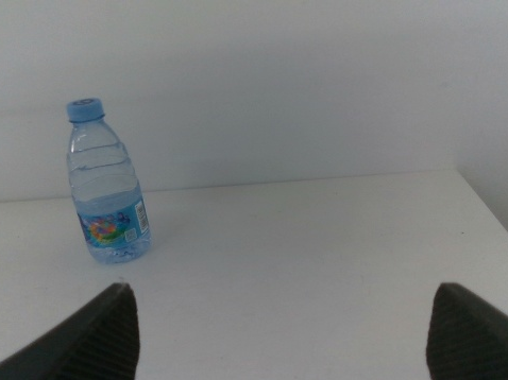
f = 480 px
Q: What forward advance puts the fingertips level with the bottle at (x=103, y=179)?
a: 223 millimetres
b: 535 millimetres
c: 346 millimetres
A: c
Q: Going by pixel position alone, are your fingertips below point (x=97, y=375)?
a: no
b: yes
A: a
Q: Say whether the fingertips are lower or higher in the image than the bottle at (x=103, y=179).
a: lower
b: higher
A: a
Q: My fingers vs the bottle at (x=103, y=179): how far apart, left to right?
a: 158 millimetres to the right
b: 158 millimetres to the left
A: b
